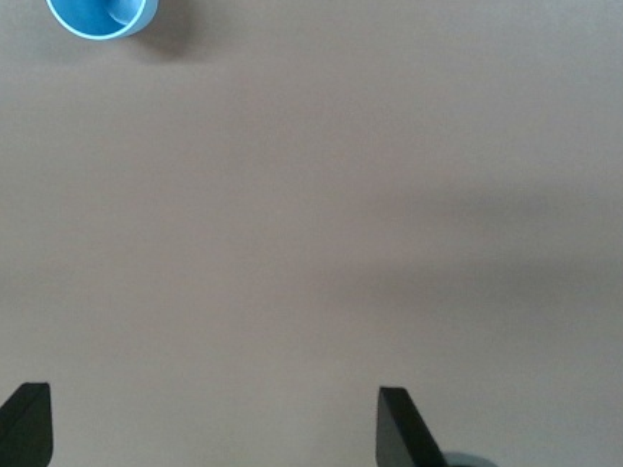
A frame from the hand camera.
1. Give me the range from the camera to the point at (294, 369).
Around 24.3 in.
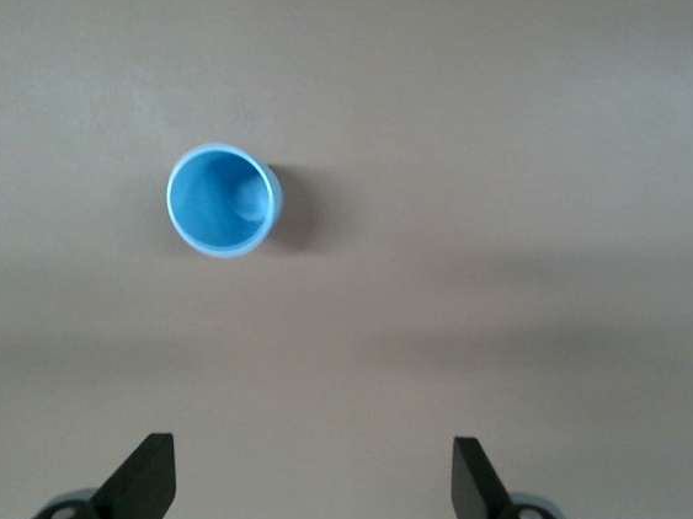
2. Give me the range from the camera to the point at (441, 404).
Around 18.8 in.
